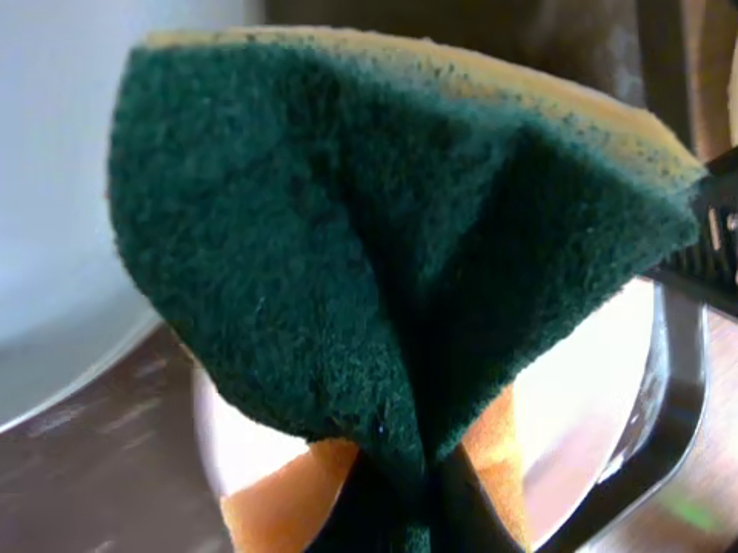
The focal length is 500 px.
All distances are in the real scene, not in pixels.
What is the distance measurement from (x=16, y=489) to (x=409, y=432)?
0.12m

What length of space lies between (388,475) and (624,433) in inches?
8.57

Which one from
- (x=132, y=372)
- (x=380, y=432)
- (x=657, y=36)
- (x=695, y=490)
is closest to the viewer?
(x=380, y=432)

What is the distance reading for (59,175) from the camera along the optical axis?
0.12 m

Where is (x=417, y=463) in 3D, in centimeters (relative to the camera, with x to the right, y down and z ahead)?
(0.7, 2.8, 7.4)

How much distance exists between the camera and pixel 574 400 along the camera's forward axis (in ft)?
0.72

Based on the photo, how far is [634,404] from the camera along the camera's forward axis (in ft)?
0.79

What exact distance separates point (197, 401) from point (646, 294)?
7.96 inches

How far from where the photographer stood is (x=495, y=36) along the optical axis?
0.18 metres

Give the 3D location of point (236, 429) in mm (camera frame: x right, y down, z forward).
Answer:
(-39, 45, 152)

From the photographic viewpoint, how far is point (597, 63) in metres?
0.20

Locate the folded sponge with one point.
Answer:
[386, 231]

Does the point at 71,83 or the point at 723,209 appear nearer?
the point at 71,83

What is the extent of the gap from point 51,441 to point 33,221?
0.189 feet

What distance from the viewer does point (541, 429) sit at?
213mm

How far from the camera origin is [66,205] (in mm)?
127

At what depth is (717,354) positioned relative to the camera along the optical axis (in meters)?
0.27

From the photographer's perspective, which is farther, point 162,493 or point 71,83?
point 162,493
